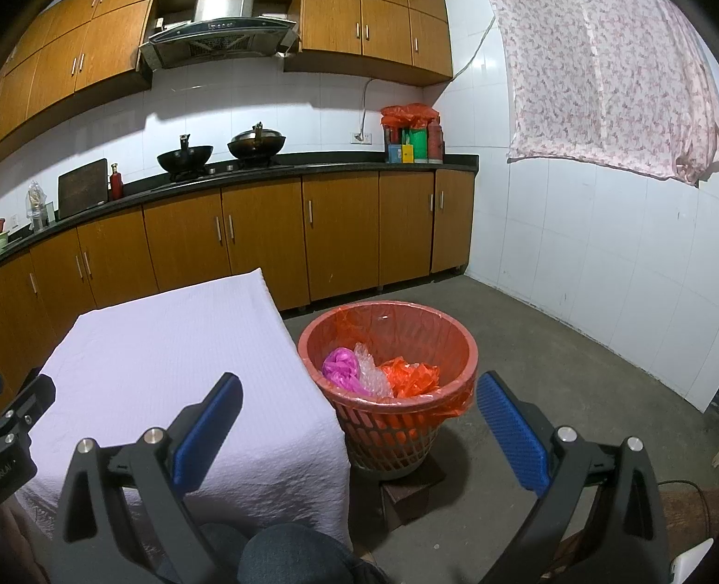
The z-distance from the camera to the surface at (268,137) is 122.5 centimeters.
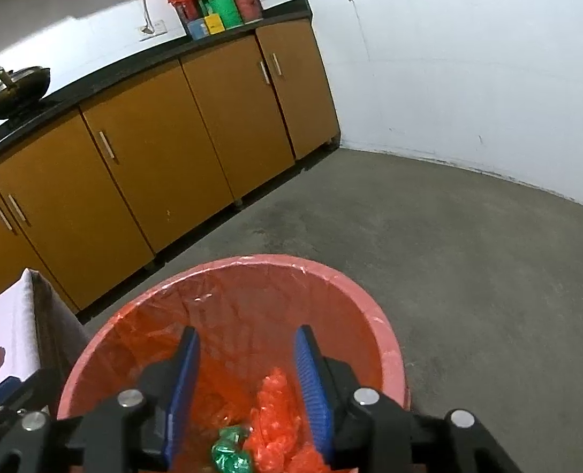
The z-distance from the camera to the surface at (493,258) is 86.4 centimeters.
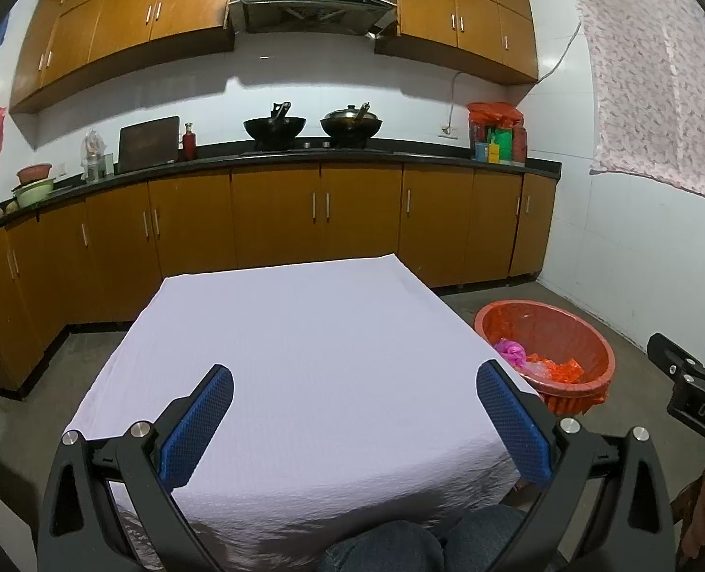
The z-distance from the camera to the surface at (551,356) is 50.9 centimeters.
